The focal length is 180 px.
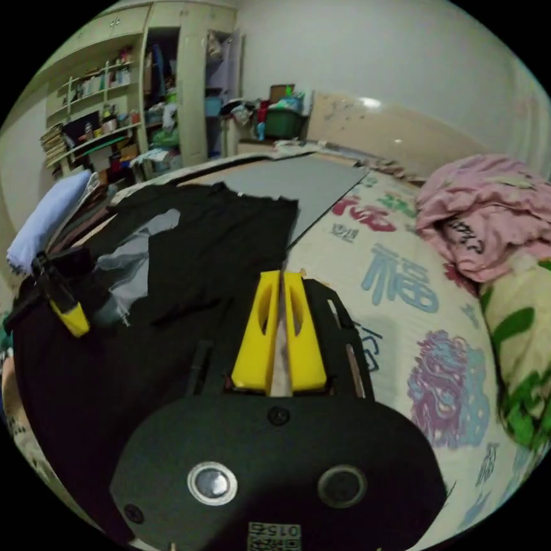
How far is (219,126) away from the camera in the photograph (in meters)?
2.317

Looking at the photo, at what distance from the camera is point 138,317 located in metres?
0.203

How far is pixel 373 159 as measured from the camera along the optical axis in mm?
1156

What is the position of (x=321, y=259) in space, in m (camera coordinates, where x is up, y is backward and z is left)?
(0.029, -0.307, -0.081)

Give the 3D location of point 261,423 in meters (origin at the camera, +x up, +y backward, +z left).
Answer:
(-0.042, -0.041, 0.004)

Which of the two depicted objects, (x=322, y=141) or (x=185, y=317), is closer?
(x=185, y=317)

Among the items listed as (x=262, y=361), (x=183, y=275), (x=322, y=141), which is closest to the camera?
(x=262, y=361)

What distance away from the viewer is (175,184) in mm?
580

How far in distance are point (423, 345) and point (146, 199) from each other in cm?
78.3

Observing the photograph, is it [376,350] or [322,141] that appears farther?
[322,141]

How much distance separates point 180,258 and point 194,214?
16.7cm

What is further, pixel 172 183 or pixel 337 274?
pixel 172 183

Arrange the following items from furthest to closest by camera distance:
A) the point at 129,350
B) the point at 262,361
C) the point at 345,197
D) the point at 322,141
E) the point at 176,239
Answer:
the point at 322,141, the point at 345,197, the point at 176,239, the point at 129,350, the point at 262,361

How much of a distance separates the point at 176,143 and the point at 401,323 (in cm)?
299.7

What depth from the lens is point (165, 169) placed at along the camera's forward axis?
6.790ft

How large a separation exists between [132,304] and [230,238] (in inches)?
7.74

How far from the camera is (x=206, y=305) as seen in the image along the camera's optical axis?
8.45 inches

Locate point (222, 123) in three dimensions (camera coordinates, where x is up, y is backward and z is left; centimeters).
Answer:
(206.9, -187.1, 73.9)

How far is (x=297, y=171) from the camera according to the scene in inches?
29.14

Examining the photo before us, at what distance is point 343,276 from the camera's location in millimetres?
279

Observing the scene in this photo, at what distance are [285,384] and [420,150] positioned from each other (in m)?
2.067

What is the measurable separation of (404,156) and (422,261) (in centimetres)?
169.4

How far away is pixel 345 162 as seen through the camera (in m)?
1.105
